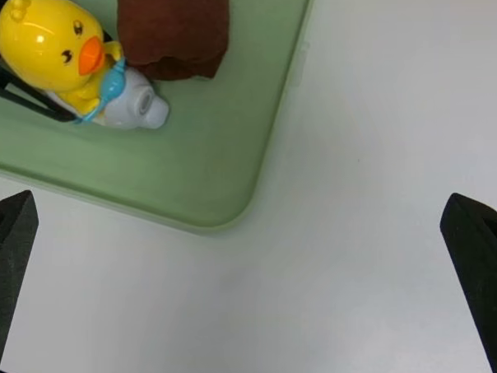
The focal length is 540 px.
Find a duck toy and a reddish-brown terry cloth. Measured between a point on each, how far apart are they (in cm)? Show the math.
Duck toy: at (53, 48), depth ≈ 29.8 cm
Reddish-brown terry cloth: at (174, 11), depth ≈ 32.3 cm
Difference across the image ≈ 7.4 cm
Depth difference = 32.3 - 29.8 = 2.5 cm
Total distance = sqrt(difference across the image^2 + depth difference^2) = sqrt(7.4^2 + 2.5^2) = 7.8 cm
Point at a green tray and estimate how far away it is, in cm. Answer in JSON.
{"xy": [177, 172], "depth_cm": 37.6}
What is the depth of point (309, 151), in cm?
35.5
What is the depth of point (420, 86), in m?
0.340
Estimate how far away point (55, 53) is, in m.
0.299
